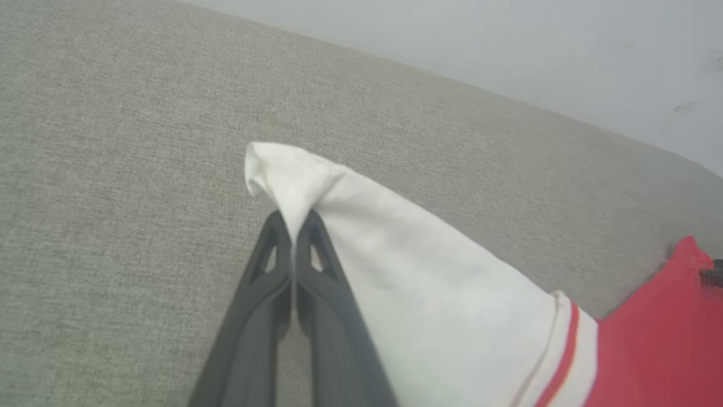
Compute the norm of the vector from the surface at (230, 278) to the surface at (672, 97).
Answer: about 32.4 in
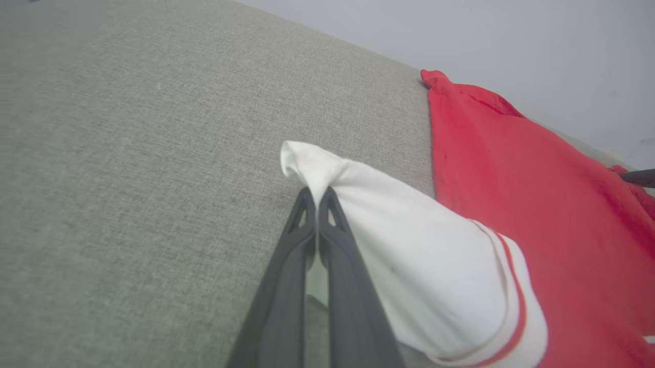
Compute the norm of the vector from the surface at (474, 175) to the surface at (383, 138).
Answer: about 3.3 in
